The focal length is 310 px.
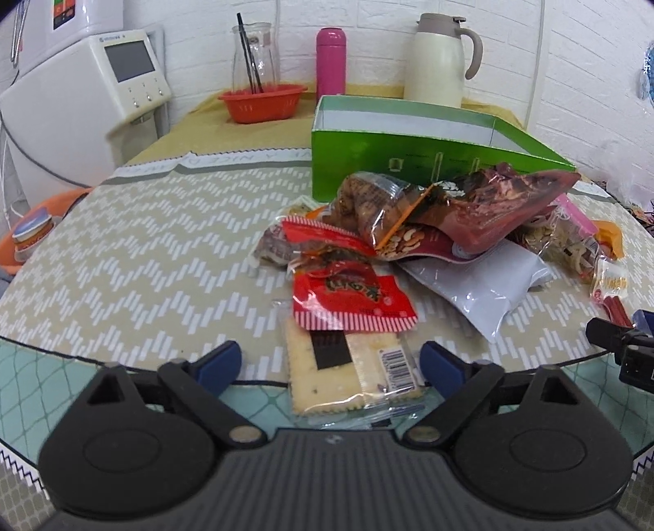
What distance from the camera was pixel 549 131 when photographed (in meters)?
0.668

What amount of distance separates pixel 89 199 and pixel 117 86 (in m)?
0.290

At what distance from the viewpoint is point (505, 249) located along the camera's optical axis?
0.184 metres

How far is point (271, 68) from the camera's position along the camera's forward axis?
50.9 cm

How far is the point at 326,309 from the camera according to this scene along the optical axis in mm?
147

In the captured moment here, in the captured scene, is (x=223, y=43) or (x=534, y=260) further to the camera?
(x=223, y=43)

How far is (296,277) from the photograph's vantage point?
0.523 ft

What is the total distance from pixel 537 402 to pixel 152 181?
0.424m

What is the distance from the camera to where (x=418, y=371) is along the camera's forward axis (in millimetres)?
139

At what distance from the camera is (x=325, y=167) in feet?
0.833

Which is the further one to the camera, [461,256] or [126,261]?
[126,261]

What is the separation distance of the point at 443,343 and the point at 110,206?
37.2 cm

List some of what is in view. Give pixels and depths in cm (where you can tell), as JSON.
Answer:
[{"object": "dark red pouch", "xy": [503, 204], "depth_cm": 16.0}, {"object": "white foil pillow pack", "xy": [482, 286], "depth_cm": 16.5}, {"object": "red foil snack packet", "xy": [354, 302], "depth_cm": 15.5}, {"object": "zigzag-patterned cloth table", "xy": [135, 262], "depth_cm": 20.8}, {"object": "open green cardboard box", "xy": [409, 151], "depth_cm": 24.2}, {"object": "clear-wrapped pale square cracker pack", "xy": [352, 374]}]

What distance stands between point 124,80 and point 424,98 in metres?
0.627

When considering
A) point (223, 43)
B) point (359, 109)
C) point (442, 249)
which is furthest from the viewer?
point (223, 43)

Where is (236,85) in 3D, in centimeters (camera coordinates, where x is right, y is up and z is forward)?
(-20.2, 37.3, 50.4)

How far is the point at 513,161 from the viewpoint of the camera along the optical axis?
24.1 cm

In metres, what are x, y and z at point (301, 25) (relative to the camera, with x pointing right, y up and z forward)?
(-0.083, 0.559, 0.521)
